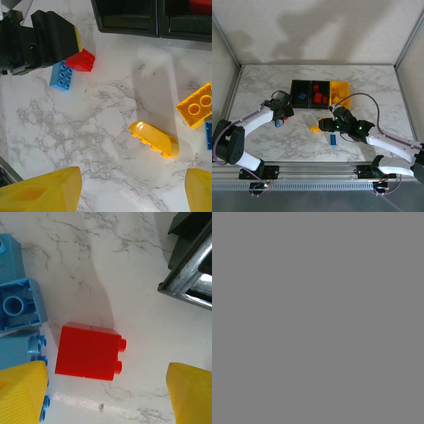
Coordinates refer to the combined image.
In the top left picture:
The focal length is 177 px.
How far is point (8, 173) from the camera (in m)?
0.38
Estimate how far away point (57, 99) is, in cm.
36.1
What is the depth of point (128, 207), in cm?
23.3
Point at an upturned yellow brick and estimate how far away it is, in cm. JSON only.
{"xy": [201, 105], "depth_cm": 19.9}
